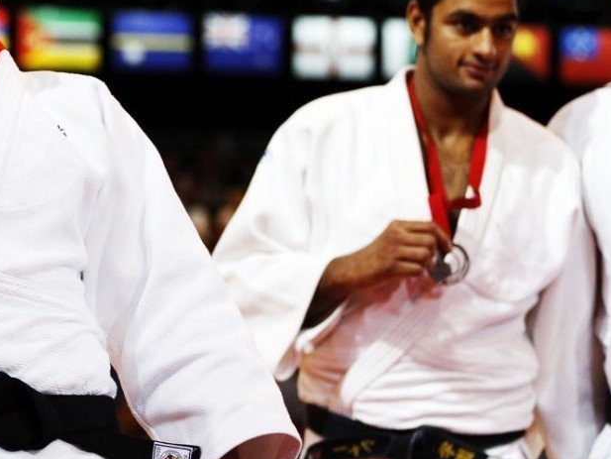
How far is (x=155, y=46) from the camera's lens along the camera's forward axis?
73.5ft

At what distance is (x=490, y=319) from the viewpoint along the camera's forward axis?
18.4 ft

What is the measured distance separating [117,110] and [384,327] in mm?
1616

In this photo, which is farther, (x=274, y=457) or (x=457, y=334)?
(x=457, y=334)

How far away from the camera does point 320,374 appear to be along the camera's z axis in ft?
18.9

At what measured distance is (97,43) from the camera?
21843mm

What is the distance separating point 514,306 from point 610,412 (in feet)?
1.32

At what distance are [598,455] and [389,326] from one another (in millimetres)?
572

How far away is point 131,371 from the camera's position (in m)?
3.90

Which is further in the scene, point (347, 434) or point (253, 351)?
point (347, 434)

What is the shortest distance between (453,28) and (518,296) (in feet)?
2.23

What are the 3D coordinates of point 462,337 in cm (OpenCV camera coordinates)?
(36, 25, 557)

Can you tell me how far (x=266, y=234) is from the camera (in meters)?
5.85

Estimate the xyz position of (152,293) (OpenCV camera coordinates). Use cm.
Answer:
(-24, 10, 391)

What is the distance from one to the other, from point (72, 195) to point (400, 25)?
1885cm

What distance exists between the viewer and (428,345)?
555cm

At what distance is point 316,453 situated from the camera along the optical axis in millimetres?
5582

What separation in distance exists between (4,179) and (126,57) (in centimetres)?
1864

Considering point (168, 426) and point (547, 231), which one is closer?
point (168, 426)

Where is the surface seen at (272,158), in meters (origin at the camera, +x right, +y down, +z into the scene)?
(-0.08, -0.17, 5.95)

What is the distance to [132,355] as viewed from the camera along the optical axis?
390 cm
